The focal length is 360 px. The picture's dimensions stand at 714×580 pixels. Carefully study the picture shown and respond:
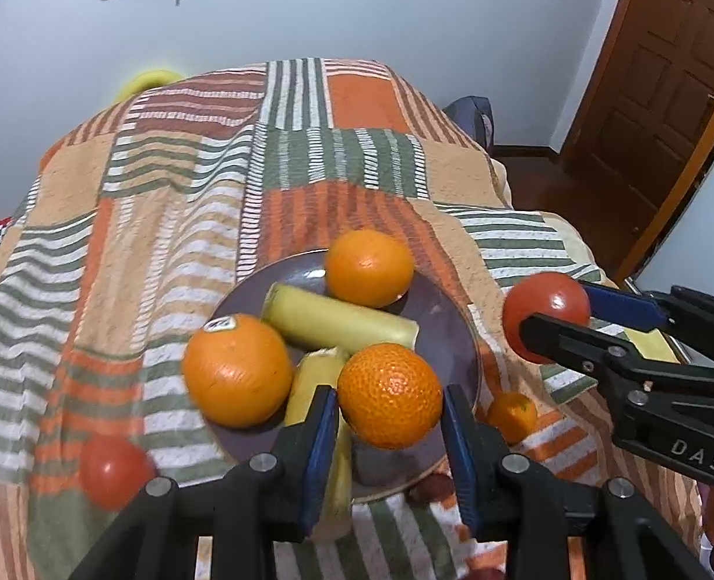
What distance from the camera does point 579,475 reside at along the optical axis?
17.9 cm

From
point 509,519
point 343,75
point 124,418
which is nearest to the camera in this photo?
point 509,519

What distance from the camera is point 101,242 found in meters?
0.292

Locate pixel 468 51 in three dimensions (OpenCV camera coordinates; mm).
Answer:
(458, -1053, 1262)

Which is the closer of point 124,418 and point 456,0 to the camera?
point 124,418

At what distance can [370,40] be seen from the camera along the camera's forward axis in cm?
110.4

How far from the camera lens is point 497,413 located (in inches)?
8.04

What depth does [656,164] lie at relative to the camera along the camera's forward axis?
1.261 metres

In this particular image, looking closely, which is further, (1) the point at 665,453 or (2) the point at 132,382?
(2) the point at 132,382

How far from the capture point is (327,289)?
0.268m

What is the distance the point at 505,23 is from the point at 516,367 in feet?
5.430

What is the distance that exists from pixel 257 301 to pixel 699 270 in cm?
130.1

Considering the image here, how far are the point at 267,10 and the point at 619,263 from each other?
1.837 meters

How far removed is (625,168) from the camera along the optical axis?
144.7 centimetres

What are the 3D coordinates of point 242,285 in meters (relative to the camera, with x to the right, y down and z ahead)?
(-0.089, -0.004, 0.269)

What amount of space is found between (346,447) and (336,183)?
0.890ft

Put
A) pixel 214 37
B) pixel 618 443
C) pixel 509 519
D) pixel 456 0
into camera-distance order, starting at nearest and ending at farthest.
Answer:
1. pixel 509 519
2. pixel 618 443
3. pixel 214 37
4. pixel 456 0

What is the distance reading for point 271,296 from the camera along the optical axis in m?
0.240

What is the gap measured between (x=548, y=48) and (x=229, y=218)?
6.195 ft

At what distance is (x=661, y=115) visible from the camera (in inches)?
44.67

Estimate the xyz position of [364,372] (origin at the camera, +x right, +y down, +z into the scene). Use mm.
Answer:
(2, 25, 108)

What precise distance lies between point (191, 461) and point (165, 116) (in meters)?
0.413

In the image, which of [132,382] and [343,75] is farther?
[343,75]
